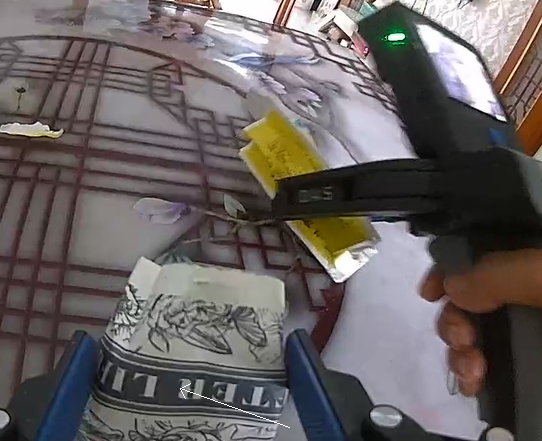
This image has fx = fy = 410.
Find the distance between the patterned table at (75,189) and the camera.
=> about 23.5 cm
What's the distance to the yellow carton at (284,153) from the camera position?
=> about 27.1 cm
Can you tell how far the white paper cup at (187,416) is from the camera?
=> about 10.3 cm
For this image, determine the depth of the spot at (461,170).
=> about 13.6 cm
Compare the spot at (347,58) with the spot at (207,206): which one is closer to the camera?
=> the spot at (207,206)
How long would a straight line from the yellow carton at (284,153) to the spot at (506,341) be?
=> about 18.1 cm
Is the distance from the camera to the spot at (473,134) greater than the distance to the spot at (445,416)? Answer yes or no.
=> no
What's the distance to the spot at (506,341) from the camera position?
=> about 14.0 cm
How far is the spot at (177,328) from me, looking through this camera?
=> about 11.7 cm
